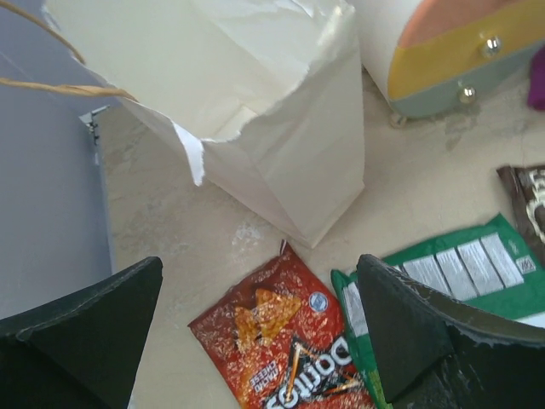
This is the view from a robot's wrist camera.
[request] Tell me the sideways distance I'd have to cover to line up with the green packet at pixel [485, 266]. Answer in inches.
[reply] I'd say 10.2 inches to the right.
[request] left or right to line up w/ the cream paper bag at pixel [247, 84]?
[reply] I'd say left.
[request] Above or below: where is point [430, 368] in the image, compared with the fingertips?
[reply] Point [430, 368] appears below the fingertips in the image.
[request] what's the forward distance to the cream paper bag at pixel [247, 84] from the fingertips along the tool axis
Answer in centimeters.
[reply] 39.7 centimeters along the approach axis.
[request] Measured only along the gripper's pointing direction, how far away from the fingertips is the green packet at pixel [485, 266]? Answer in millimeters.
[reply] 130 millimeters along the approach axis.
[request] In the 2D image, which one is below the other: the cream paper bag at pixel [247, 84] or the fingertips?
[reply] In the 2D image, the fingertips are below the cream paper bag at pixel [247, 84].
